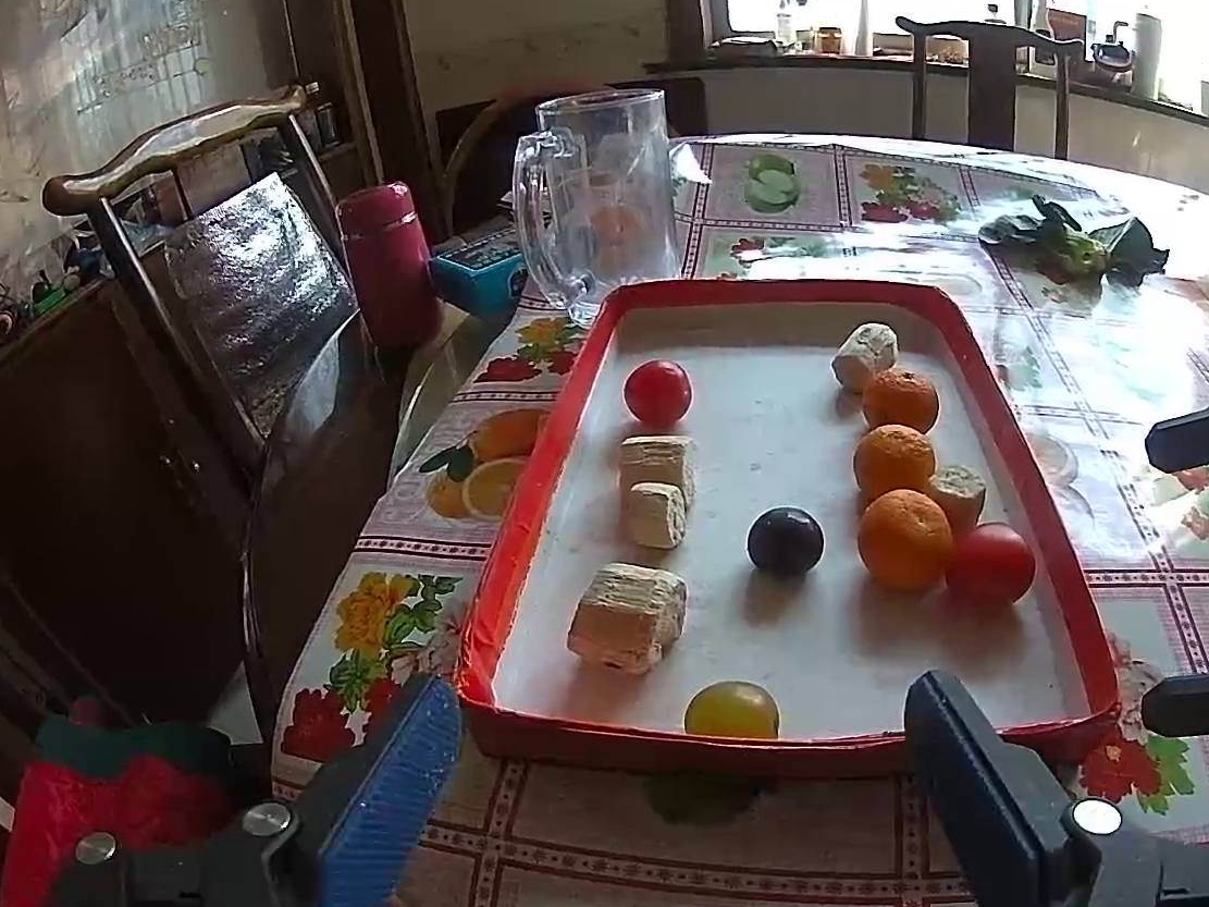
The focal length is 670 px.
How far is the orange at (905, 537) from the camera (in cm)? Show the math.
True size ≈ 3.6 cm
Edges: (905, 489), (905, 590)
Apparent size = 590 − 489 = 101 px
Depth = focal length × true size / apparent size = 670 × 3.6 / 101 = 23.9 cm
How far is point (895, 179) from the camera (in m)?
0.543
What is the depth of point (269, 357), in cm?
63.2
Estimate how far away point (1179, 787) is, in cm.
16.1
